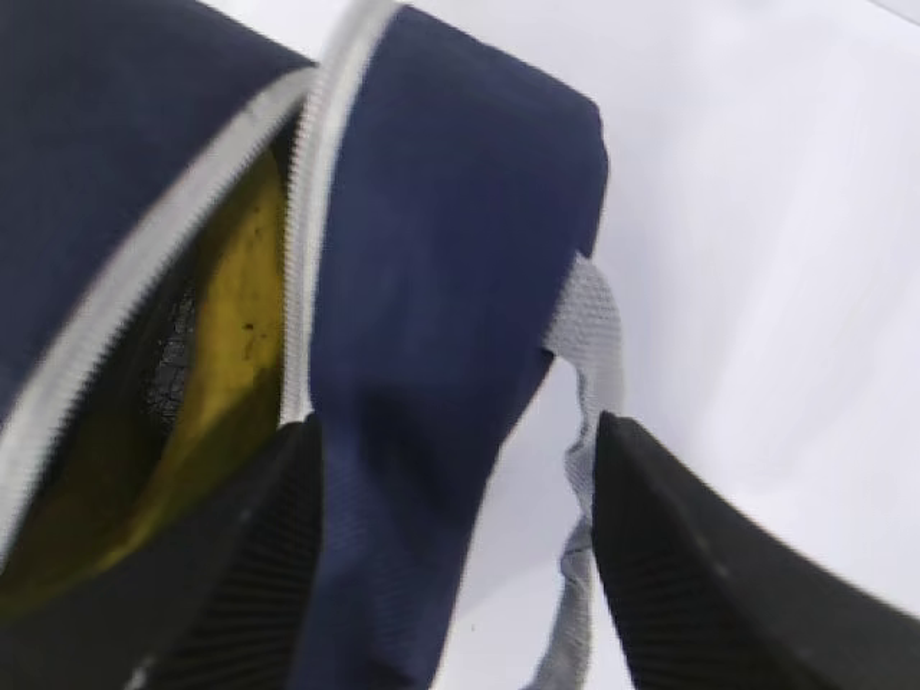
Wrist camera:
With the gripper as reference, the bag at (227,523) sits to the left.
